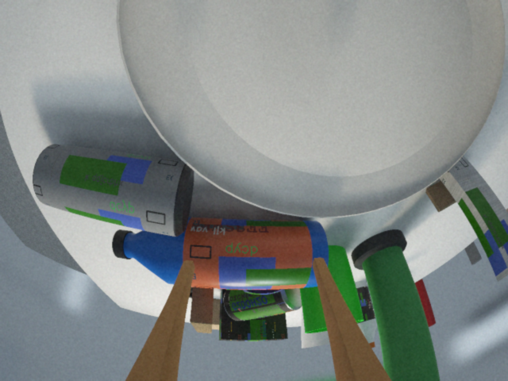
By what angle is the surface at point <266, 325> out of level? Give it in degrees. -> 90 degrees
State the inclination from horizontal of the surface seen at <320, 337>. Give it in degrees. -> 87 degrees
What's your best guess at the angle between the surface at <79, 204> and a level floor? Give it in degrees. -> 12 degrees
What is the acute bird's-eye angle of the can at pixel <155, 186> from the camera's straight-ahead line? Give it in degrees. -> 74 degrees
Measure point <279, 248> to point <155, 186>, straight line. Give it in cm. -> 10.3 cm
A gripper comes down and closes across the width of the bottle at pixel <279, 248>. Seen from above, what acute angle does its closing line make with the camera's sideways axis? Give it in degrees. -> 84 degrees
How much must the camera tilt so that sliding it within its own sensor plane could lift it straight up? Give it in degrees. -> 45 degrees
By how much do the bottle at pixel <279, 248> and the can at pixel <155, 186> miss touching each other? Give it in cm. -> 0.8 cm
